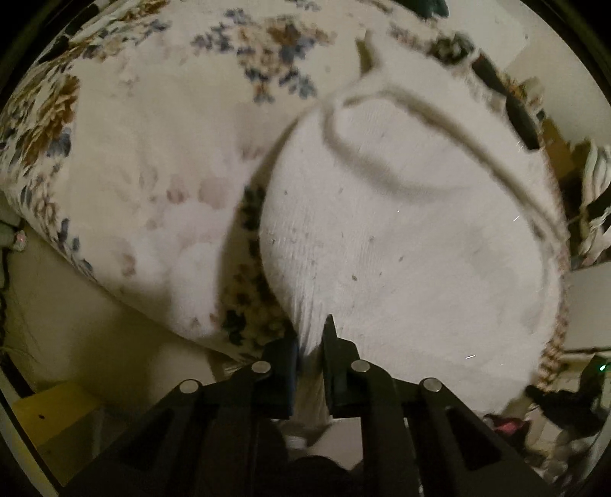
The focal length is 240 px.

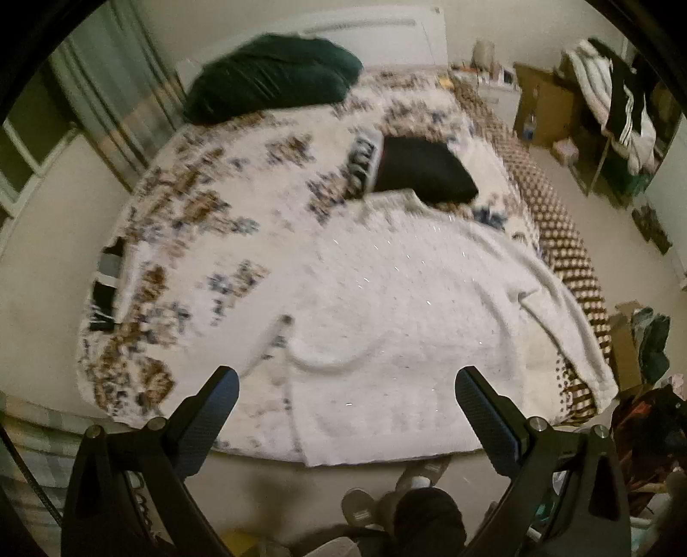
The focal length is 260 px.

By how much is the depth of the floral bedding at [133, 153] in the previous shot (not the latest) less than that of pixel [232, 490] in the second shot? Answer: 57.8cm.
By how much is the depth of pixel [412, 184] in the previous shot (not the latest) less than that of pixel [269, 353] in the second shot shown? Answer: 34.9cm.
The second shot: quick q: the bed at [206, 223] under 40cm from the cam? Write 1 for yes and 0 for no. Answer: 0
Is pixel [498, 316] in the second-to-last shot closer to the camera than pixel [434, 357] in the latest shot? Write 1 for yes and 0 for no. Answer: 1
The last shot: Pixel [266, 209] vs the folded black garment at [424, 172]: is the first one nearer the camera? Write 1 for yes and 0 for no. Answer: 0
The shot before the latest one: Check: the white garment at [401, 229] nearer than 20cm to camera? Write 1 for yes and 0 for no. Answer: 1
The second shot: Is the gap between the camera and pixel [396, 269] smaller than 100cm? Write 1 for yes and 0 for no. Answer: 1
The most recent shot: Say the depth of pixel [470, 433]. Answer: 40.7cm.
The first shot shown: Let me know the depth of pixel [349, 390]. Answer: 6.7cm.
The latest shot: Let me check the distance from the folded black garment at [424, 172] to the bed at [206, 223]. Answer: 63.8cm.
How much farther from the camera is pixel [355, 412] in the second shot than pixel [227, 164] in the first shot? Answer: 28.8cm.
